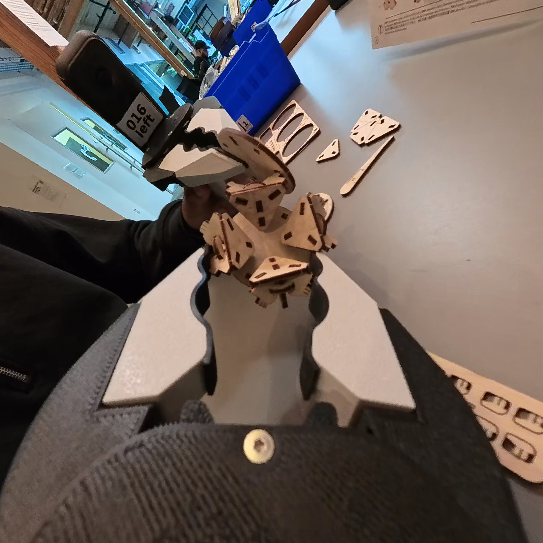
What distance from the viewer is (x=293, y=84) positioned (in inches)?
18.29

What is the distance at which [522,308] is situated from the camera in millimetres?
107

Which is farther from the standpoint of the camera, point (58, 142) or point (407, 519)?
point (58, 142)

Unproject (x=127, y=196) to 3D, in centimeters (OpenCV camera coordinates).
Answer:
(-236.4, -121.8, 401.5)

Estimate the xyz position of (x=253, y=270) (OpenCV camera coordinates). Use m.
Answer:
(-0.010, 0.000, 0.142)

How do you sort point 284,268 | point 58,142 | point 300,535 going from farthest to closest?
point 58,142, point 284,268, point 300,535

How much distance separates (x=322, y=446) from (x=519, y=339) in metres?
0.102

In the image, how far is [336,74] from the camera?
0.370m

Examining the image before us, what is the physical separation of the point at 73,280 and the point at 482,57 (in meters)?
0.447

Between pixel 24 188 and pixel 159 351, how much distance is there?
423.5 centimetres

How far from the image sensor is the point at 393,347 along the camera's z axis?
77 millimetres

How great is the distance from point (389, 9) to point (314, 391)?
357 mm

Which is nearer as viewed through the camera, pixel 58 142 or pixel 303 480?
pixel 303 480

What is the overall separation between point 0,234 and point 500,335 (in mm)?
480

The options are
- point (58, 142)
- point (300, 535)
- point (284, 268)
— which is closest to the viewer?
point (300, 535)

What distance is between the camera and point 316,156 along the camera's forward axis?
0.950 feet

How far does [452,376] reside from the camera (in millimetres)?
109

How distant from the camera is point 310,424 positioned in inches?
2.25

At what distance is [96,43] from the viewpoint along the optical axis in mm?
185

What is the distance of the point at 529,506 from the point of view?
3.25 inches

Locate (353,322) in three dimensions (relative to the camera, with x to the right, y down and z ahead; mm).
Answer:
(27, 17, 85)

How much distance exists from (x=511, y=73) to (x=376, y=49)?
0.178 meters

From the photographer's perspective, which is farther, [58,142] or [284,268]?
[58,142]
